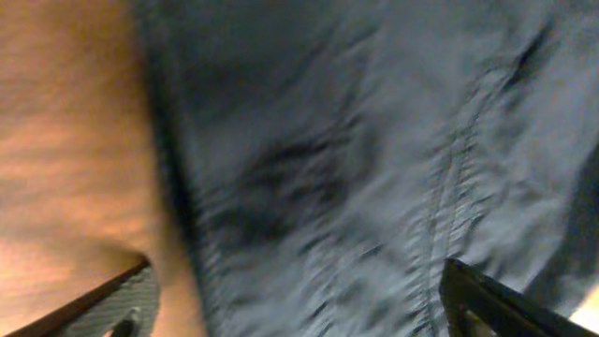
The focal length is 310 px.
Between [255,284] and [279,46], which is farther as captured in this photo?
[255,284]

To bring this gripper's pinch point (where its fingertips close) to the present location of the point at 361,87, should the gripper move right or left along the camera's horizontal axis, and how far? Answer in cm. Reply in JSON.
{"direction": "right", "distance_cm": 2.4}

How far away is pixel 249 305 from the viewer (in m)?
0.121

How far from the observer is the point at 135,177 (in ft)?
0.283

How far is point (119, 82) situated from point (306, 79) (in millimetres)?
55

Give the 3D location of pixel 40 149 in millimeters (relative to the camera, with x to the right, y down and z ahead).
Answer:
(-64, -5, 74)

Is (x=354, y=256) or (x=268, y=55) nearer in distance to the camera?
(x=268, y=55)

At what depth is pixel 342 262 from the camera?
0.137 m

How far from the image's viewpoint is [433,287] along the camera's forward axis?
168 millimetres

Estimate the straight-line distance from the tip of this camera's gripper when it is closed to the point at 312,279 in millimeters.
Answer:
40

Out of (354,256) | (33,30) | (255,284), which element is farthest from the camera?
(354,256)

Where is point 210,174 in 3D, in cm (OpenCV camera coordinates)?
(-2.9, 0.2, 9.6)

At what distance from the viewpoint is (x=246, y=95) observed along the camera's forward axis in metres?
0.094

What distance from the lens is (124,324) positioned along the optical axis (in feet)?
0.267

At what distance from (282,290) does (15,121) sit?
0.102 m

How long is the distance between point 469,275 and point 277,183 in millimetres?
65

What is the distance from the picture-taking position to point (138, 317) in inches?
3.31

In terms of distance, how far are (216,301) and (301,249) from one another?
38 mm

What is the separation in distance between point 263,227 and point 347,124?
0.050 m

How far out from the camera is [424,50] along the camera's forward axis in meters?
0.122

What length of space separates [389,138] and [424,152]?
0.078 ft

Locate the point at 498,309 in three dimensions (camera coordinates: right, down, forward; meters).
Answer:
(0.045, 0.032, 0.068)

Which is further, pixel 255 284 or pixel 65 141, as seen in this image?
pixel 255 284

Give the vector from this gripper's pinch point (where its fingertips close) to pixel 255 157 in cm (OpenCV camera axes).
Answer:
(-1.4, -3.8, 0.7)

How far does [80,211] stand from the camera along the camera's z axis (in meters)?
0.082

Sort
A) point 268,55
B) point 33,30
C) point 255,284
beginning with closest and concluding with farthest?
point 33,30
point 268,55
point 255,284

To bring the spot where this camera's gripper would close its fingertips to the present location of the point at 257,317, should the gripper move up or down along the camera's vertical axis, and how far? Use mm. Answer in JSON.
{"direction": "down", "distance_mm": 28}
